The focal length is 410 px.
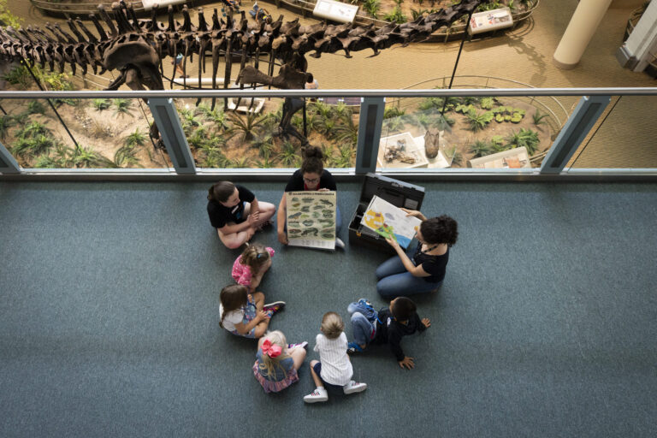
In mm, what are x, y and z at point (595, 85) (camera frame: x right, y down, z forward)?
(5186, -2597, 7891)

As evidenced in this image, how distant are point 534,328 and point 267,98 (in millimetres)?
2968

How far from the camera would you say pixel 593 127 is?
12.0 ft

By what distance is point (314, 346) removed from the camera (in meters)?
3.16

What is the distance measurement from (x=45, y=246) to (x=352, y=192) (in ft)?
9.65

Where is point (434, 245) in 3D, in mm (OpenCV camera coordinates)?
(751, 192, 2893)

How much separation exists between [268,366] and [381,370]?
88 centimetres

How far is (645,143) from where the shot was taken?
3824mm

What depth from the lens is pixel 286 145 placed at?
3.94 metres

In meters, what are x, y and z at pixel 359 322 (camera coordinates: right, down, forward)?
(0.22, 0.75, 2.92)

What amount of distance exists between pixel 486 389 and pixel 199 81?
4148 millimetres

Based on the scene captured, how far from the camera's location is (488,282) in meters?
3.48

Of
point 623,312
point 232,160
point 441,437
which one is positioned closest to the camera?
point 441,437

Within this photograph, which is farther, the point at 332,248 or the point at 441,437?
the point at 332,248

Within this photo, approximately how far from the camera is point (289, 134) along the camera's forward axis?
385 centimetres

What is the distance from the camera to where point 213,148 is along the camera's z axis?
13.1ft

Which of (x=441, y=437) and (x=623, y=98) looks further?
(x=623, y=98)

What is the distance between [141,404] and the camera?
2947 millimetres

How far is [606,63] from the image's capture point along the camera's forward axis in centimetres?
824

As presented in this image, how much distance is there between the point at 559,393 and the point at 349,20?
7277mm

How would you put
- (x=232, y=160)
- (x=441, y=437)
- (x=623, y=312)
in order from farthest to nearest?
1. (x=232, y=160)
2. (x=623, y=312)
3. (x=441, y=437)

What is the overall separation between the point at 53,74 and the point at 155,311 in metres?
3.99

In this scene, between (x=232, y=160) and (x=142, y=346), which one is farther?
(x=232, y=160)
